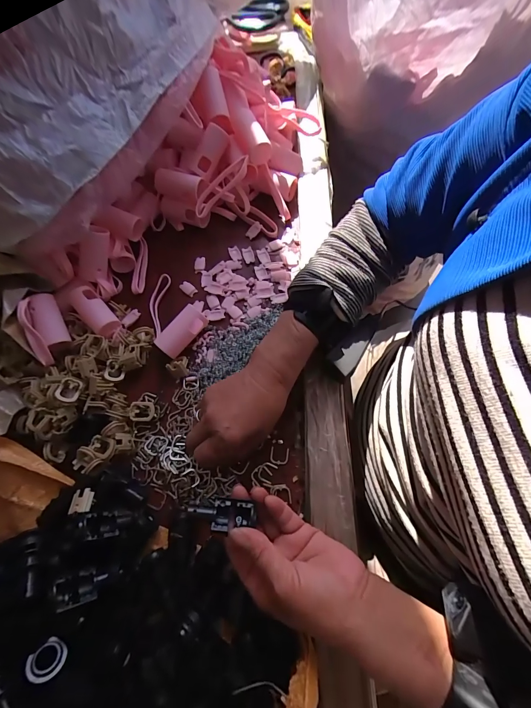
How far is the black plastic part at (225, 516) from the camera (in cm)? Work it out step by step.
Edges: (186, 512), (256, 512)
Physical size ~ 5.5 cm
Size in pixels = 256 - 186 = 70 px
Focal length ~ 320 px
Depth = focal length * physical size / size in pixels = 320 * 5.5 / 70 = 25.1 cm
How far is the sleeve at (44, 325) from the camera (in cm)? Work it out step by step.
Edges: (23, 299), (52, 364)
Physical size ~ 8.0 cm
Size in pixels = sqrt((52 - 23)**2 + (364 - 299)**2) = 71 px
Depth = focal length * physical size / size in pixels = 320 * 8.0 / 71 = 36.1 cm
